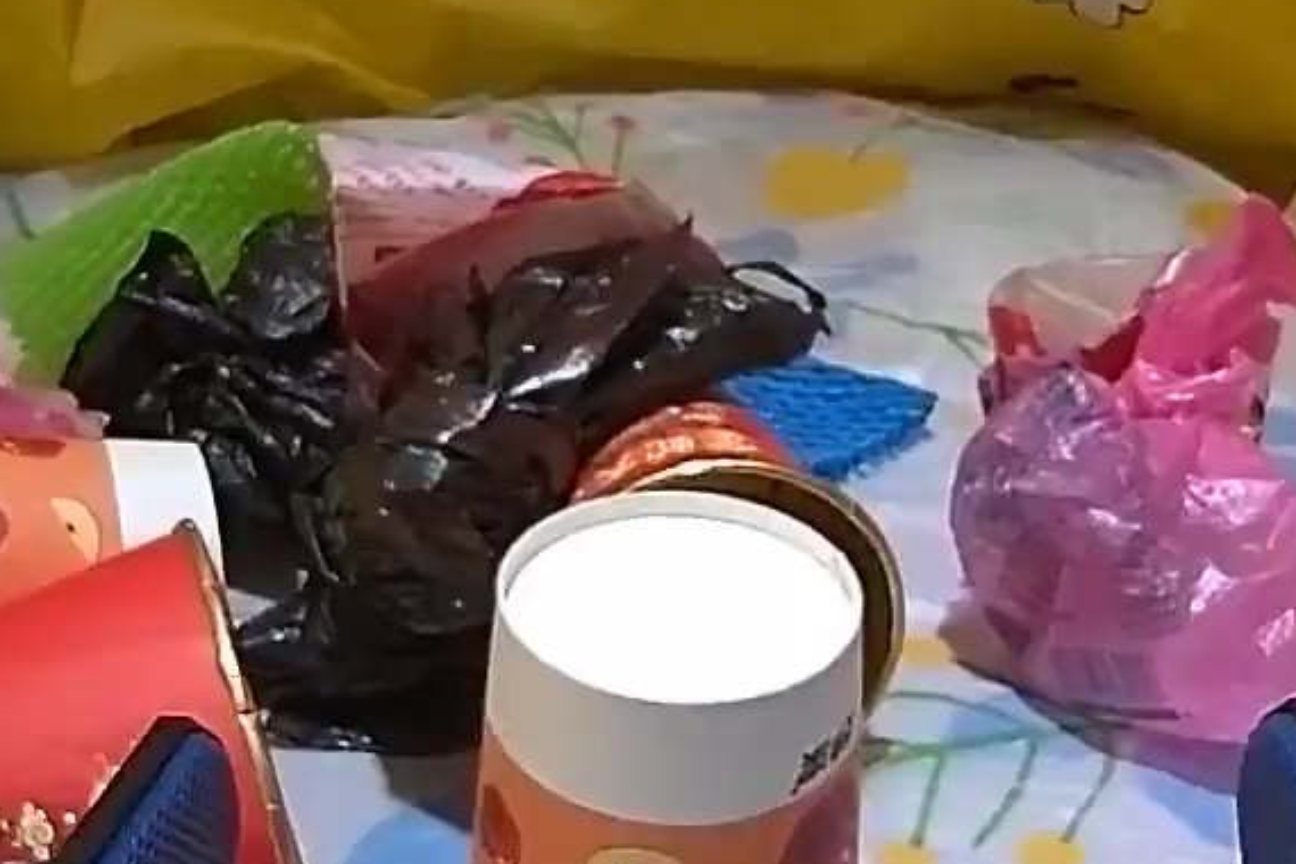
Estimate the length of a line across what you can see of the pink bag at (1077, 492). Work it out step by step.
True size ~ 7.4 cm
Edge pixels: (952, 504), (1285, 473)
Size in pixels = sqrt((1285 - 952)**2 + (504 - 473)**2) = 334 px
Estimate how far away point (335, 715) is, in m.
0.279
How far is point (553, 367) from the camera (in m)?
0.274
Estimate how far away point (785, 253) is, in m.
0.528
